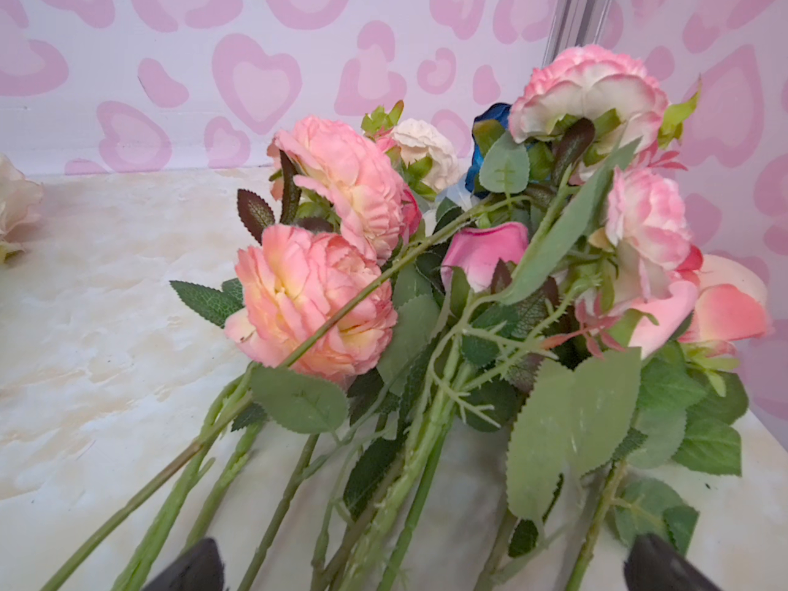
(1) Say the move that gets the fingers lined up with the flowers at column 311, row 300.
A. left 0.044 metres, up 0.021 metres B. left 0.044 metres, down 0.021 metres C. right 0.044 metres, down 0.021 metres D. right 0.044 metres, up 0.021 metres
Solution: A
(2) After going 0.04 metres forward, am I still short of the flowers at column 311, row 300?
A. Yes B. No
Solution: A
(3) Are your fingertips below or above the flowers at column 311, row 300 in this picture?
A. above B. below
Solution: B
